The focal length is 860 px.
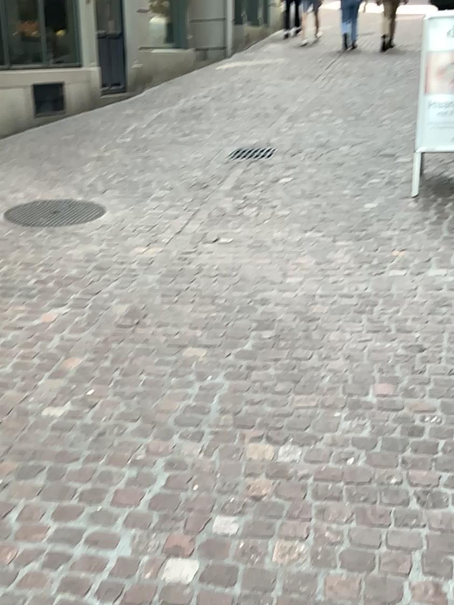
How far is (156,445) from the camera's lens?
116 inches

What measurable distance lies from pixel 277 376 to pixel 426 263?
157 centimetres

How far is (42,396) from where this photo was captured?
3343 millimetres

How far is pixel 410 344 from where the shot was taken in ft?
12.1

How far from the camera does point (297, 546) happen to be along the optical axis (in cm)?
239

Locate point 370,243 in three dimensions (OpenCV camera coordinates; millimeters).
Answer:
(819, -336, 5058)

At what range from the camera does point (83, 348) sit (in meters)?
3.79

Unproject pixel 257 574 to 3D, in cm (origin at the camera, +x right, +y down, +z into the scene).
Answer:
(8, 73, 228)

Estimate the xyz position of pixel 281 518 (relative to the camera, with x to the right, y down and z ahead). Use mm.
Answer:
(162, 638, 2527)

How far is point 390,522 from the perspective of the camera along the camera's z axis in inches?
97.8

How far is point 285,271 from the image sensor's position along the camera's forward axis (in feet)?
15.4

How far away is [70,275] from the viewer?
4.74 m

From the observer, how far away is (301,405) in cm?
320
